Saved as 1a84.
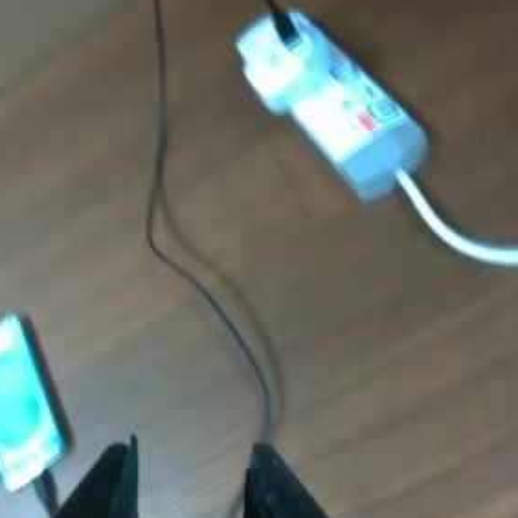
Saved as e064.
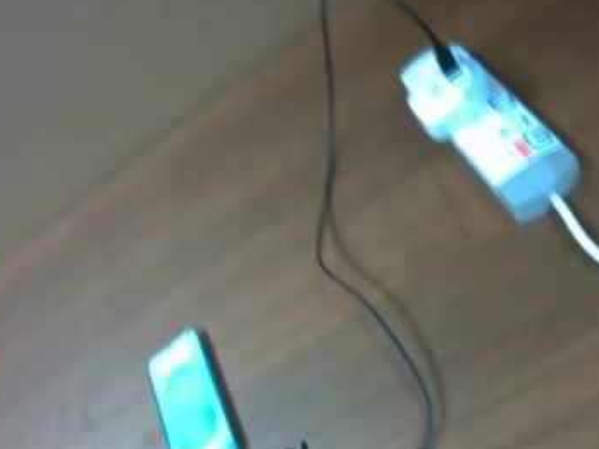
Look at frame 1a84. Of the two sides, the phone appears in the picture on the left.
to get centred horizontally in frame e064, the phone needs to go right.
